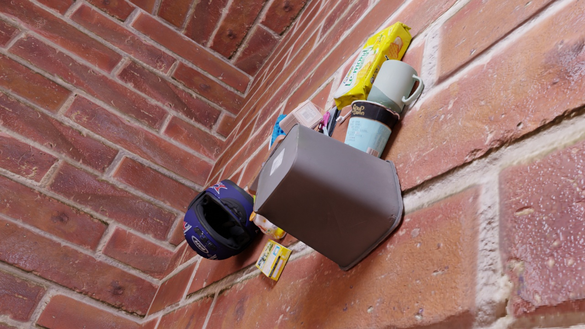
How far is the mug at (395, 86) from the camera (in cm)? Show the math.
Edges: (407, 64), (388, 108)
Real size: about 10.7 cm
Size in the image = sqrt((407 - 388)^2 + (108 - 64)^2) = 48 px
Focal length: about 420 px
Distance from the camera = focal length * real size / size in the image = 420 * 10.7 / 48 = 93.6 cm
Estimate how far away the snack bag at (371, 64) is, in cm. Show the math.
Edges: (406, 25), (336, 106)
Real size: about 28.4 cm
Size in the image = sqrt((406 - 336)^2 + (106 - 25)^2) = 107 px
Distance from the camera = focal length * real size / size in the image = 420 * 28.4 / 107 = 111.5 cm
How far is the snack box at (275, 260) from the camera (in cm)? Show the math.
Edges: (281, 244), (265, 275)
Real size: about 9.5 cm
Size in the image = sqrt((281 - 265)^2 + (275 - 244)^2) = 35 px
Distance from the camera = focal length * real size / size in the image = 420 * 9.5 / 35 = 114.0 cm
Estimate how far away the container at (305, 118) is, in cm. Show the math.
Edges: (285, 134), (318, 106)
Real size: about 13.4 cm
Size in the image = sqrt((318 - 285)^2 + (134 - 106)^2) = 43 px
Distance from the camera = focal length * real size / size in the image = 420 * 13.4 / 43 = 130.9 cm
